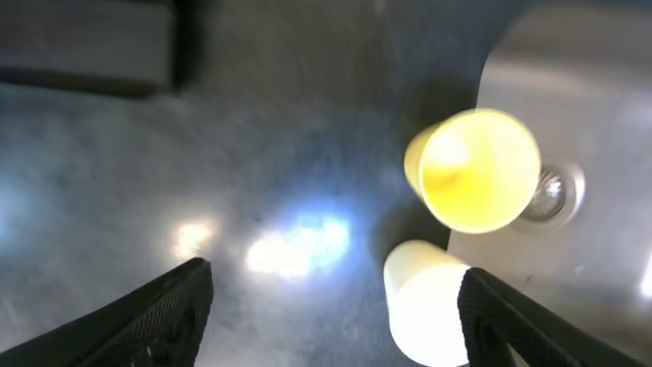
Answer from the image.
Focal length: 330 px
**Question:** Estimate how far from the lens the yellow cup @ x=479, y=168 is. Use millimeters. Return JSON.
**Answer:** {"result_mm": 252}

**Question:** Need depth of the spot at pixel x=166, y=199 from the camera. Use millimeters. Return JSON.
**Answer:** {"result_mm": 277}

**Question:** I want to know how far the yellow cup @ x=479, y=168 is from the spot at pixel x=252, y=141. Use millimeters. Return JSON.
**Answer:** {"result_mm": 182}

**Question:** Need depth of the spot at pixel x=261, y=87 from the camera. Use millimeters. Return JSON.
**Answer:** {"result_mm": 269}

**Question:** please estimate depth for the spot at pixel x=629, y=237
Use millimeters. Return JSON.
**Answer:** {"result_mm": 310}

